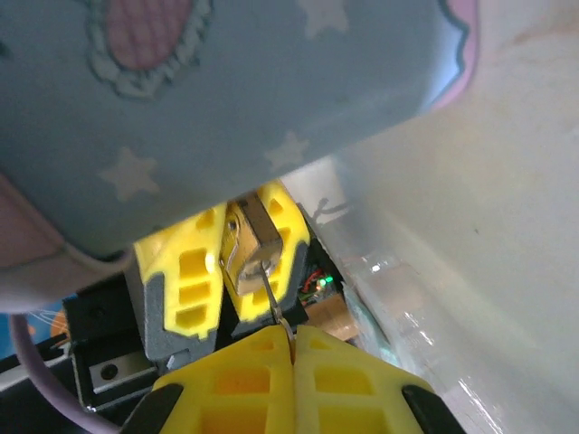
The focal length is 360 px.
If you measured straight from the spot at 318,181 to the spot at 529,314 with a ruler, what would you get? 17.1 cm
I'm wondering how far the spot at 71,325 is from the spot at 248,379. 9.9 cm
What's the distance to the spot at 248,379 from the camera position? 7.4 cm
What is the depth value of the spot at 187,327? 11.3 cm
